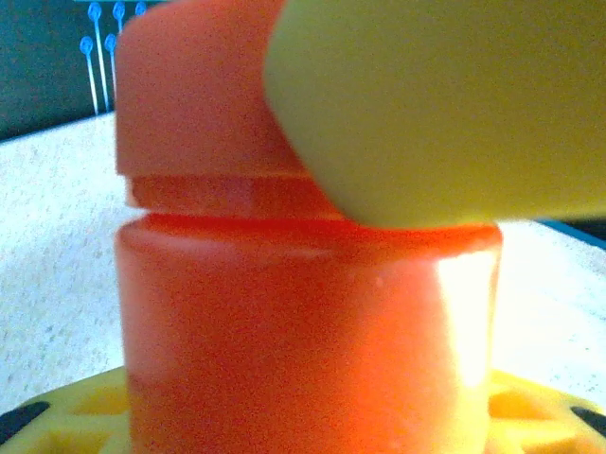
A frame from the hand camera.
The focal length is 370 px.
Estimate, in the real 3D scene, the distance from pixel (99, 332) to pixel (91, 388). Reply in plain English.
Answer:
A string stretched from pixel (99, 332) to pixel (91, 388) would measure 23.6 centimeters.
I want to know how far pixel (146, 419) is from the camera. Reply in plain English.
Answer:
The distance from the camera to pixel (146, 419) comes out to 5.3 centimeters.
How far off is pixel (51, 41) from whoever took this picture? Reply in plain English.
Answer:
Looking through the camera, pixel (51, 41) is about 44.4 centimeters away.
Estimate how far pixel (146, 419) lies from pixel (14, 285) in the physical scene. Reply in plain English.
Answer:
A string stretched from pixel (14, 285) to pixel (146, 419) would measure 30.8 centimeters.
